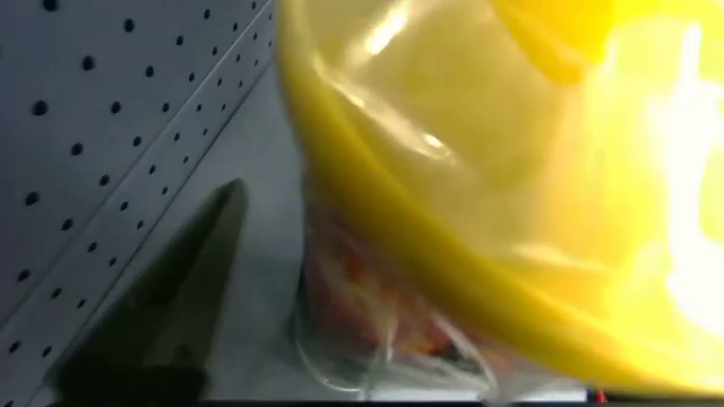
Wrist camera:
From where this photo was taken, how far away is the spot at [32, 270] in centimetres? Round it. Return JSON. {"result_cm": 16}
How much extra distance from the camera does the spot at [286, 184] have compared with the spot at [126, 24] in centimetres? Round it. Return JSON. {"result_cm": 10}
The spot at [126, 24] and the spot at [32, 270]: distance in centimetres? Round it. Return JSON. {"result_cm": 11}
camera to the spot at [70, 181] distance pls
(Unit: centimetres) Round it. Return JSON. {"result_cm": 16}
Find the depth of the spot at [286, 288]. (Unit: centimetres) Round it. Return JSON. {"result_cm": 23}
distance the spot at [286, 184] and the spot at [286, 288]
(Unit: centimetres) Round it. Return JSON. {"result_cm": 8}
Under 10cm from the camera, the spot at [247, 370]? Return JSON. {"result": false}
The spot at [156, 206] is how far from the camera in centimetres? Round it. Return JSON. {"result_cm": 23}
